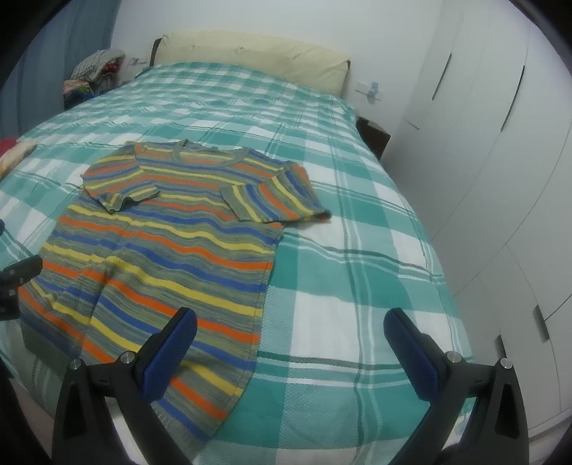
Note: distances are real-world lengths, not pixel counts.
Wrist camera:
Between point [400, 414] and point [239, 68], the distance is 186.7 cm.
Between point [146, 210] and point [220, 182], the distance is 13.8 cm.
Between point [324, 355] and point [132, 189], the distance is 37.2 cm.
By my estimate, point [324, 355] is 20.2 cm from the camera.
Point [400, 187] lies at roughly 159.3 cm from the camera.
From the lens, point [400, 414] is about 16.1 cm away.
